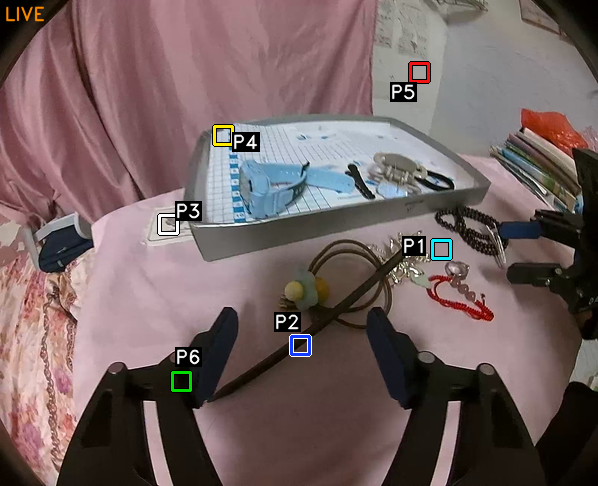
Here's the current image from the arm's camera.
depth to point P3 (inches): 8
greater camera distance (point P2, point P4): point P4
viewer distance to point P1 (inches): 7
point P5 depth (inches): 28
